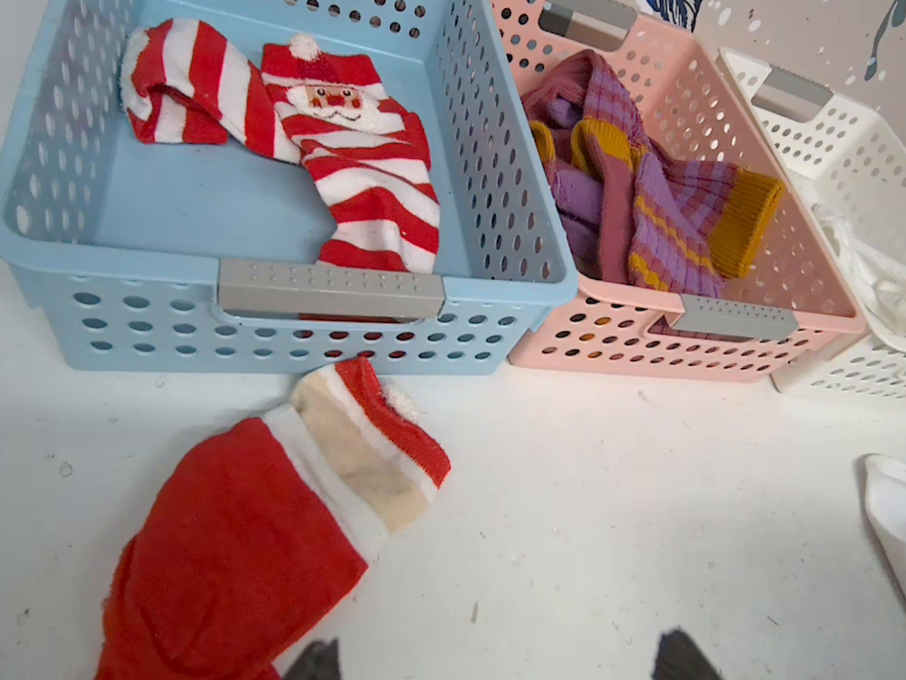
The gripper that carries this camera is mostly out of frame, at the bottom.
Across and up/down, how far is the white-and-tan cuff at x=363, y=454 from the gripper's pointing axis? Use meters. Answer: left 0.058 meters / down 0.075 meters
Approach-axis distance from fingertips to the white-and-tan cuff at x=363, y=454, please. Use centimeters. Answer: 14.6 centimeters
